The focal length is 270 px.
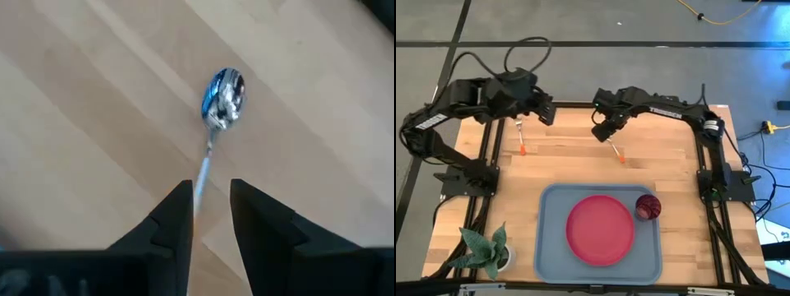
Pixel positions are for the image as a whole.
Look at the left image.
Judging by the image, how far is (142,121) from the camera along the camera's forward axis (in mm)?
238

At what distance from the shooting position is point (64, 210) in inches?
9.83

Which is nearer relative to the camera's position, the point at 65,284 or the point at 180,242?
the point at 65,284

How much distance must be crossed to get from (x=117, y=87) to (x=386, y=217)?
274mm

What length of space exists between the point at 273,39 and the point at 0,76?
0.803 feet

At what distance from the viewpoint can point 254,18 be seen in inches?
8.84

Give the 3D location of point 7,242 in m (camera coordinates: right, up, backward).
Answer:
(-0.187, -0.093, -0.254)

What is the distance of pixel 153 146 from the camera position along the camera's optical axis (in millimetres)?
240

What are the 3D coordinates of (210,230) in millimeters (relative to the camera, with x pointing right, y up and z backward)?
(12, -78, -251)

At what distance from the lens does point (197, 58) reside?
0.753 feet

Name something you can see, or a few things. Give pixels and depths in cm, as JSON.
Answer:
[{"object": "spoon", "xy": [223, 98], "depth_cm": 22.1}, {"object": "thin handle", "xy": [204, 168], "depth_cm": 24.3}]

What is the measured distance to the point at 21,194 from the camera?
0.248 m

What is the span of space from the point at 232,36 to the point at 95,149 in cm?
15.7

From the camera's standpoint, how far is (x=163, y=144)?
0.788ft

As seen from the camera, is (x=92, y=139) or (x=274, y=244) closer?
(x=274, y=244)

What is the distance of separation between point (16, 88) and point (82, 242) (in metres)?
0.155

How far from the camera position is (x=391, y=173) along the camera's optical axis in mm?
244

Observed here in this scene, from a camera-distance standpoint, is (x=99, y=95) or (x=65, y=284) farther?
(x=99, y=95)
